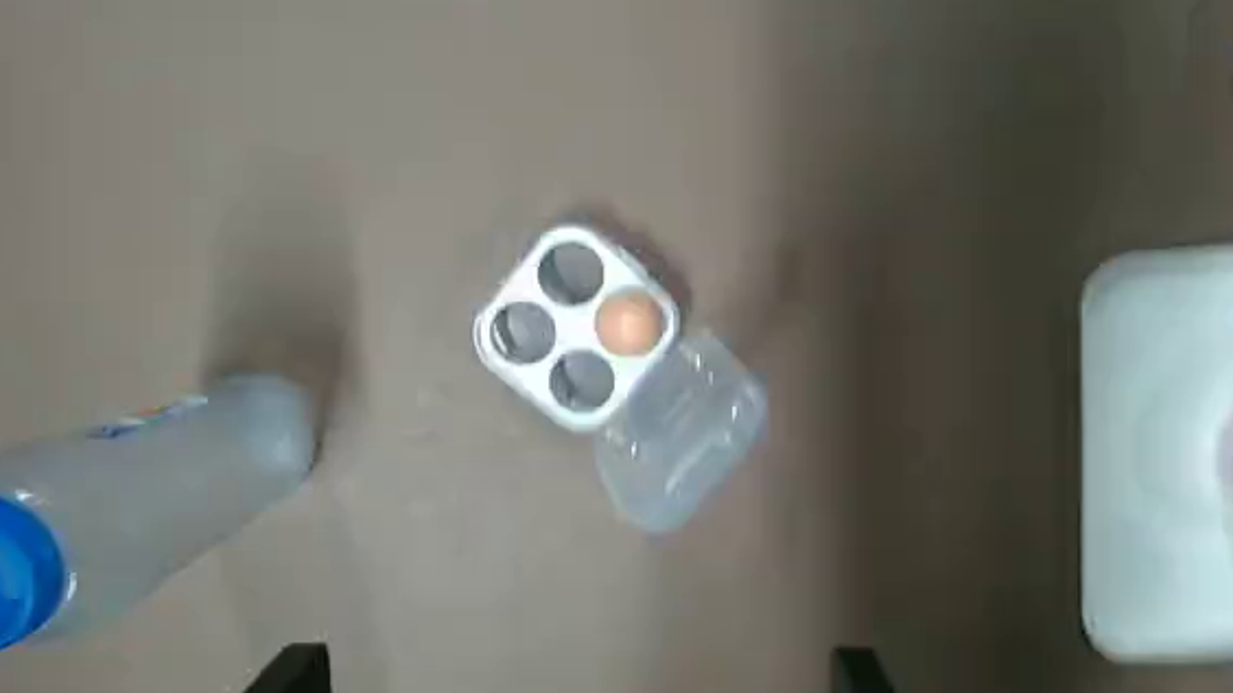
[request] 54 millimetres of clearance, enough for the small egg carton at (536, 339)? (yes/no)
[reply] no
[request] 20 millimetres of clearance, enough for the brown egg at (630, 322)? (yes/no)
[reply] no
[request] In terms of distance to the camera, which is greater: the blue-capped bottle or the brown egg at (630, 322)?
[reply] the brown egg
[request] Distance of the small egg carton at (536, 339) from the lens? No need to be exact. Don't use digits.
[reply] five hundred thirty-two millimetres
